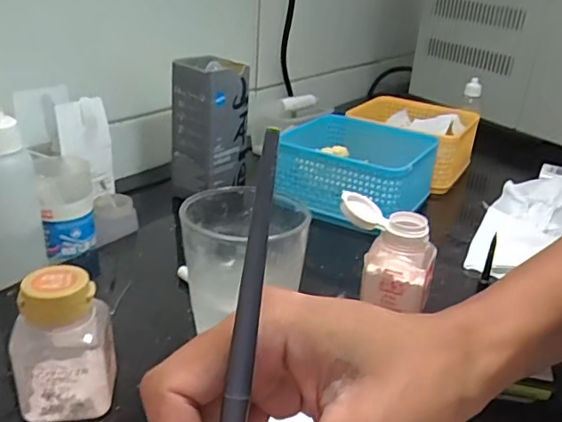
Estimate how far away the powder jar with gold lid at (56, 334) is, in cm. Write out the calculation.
Edges: (62, 264), (62, 421)
Real size ≈ 7.7 cm
Apparent size = 421 - 264 = 157 px
Focal length ≈ 560 px
Depth = focal length × real size / apparent size = 560 × 7.7 / 157 = 27.5 cm
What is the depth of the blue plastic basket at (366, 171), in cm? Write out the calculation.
Edges: (276, 169), (434, 169)
Real size ≈ 15.7 cm
Apparent size = 434 - 276 = 158 px
Depth = focal length × real size / apparent size = 560 × 15.7 / 158 = 55.6 cm
